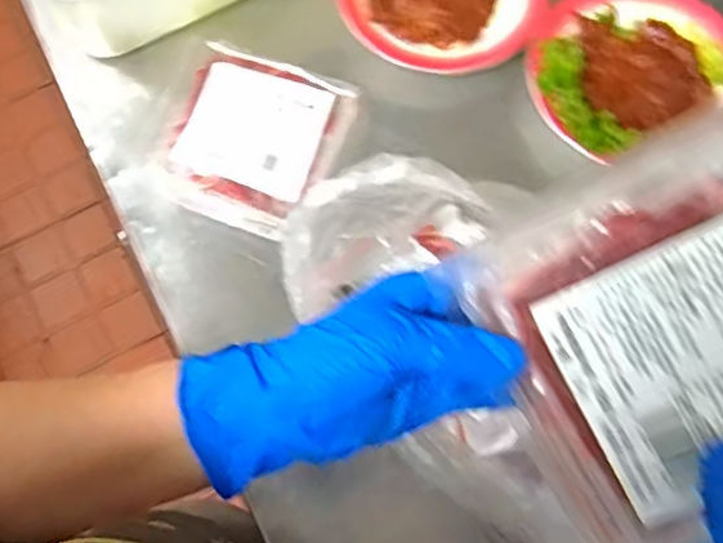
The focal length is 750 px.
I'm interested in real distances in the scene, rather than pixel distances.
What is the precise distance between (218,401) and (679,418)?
0.624ft

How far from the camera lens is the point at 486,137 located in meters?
0.61

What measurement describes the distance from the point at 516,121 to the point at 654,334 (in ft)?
1.08

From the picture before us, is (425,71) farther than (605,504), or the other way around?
(425,71)

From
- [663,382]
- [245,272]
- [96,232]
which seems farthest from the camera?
[96,232]

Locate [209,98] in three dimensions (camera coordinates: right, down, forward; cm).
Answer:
(-12.1, -13.7, 58.5)

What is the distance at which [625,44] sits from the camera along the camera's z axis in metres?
0.61

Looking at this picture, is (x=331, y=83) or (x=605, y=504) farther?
(x=331, y=83)

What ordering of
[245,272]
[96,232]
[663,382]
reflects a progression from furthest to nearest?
[96,232] > [245,272] > [663,382]

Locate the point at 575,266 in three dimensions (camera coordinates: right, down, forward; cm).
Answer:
(9.0, -0.2, 32.1)

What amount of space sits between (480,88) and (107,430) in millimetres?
421

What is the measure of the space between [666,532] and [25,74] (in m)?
1.41

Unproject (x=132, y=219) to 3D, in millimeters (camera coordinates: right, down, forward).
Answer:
(-176, -40, 561)

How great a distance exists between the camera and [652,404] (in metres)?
0.32

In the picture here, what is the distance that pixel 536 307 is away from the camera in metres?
0.33

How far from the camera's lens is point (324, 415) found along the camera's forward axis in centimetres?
31.3

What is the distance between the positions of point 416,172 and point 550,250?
117mm

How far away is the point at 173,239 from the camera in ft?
1.85

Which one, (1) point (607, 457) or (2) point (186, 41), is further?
(2) point (186, 41)

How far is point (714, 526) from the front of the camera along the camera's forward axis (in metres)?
0.31

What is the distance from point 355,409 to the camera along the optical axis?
32.1 centimetres

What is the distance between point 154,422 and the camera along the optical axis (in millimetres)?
319

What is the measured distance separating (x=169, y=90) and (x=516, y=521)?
1.332ft
